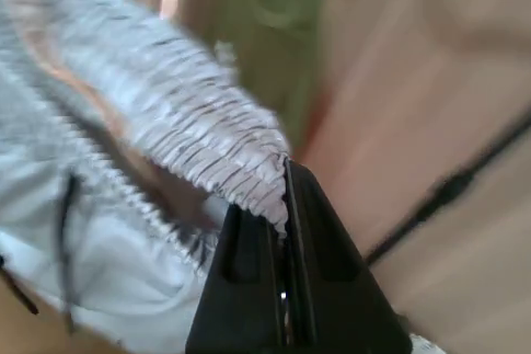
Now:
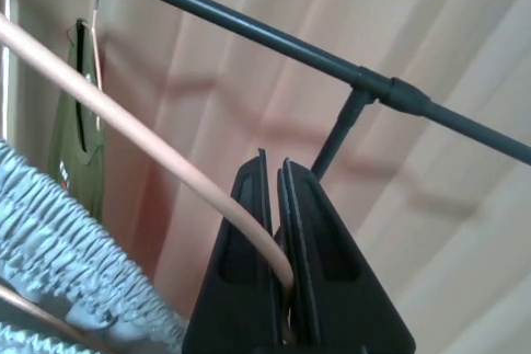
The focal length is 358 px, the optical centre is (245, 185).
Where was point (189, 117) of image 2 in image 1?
[376, 5]
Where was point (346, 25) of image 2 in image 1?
out of view
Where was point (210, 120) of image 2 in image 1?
[402, 11]
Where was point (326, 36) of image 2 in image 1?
out of view
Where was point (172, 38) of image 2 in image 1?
out of view
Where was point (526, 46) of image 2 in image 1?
out of view
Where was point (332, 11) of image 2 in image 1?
out of view
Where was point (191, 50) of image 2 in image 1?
out of view
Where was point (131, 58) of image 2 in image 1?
out of view
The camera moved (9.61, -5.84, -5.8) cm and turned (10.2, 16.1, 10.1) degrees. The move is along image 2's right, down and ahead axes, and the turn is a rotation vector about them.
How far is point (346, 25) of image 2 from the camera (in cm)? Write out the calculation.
Match in image 1: out of view, so can't triangulate
Depth by eye ≈ 53.9 cm
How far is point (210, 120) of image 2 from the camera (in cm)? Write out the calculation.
Match in image 1: (402, 11)
Lens distortion: small
Corrected for the turn = (402, 11) rotated by (-10.2, -16.1, -10.1) degrees = (264, 80)
Shift in x = 264 - 210 = 54 px
Pixels from centre = 264 - 245 = 19 px
Depth = (focal length × move right - pixels from centre × move ahead) / shift = (358 × 9.61 - 19 × (-5.8)) / 54 = (3440.38 - (-110.2)) / 54 = 3550.58 / 54 = 65.8 cm
